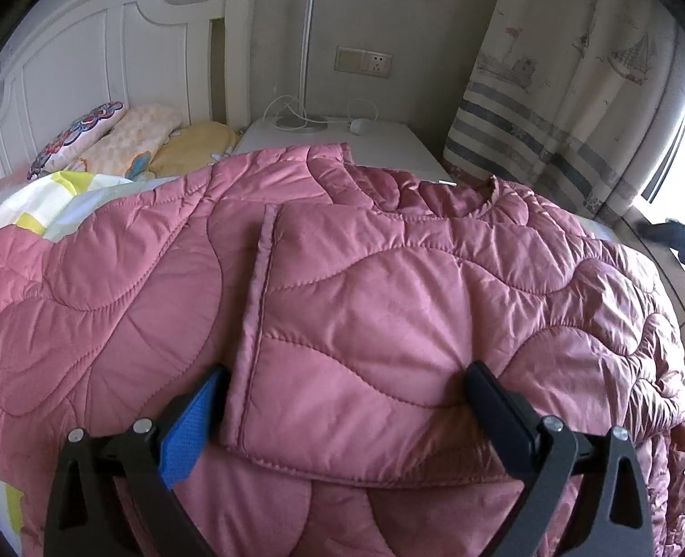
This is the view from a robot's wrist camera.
distance camera to the wall socket at pixel column 364, row 62 (mm): 719
the wall socket at pixel column 364, row 62 ↔ the white nightstand at pixel column 377, row 142 distance (mm): 315
distance camera to the white nightstand at pixel column 377, row 142 (mm): 740
